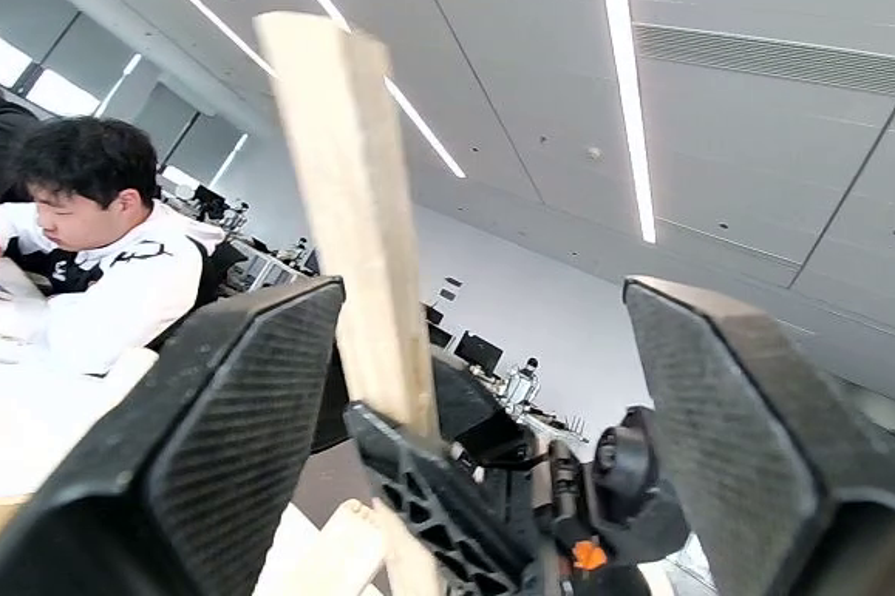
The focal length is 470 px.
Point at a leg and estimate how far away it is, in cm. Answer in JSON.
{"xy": [347, 240], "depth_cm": 13.5}
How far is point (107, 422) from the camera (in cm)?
5.3
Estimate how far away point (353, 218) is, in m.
0.132
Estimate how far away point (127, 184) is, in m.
0.898
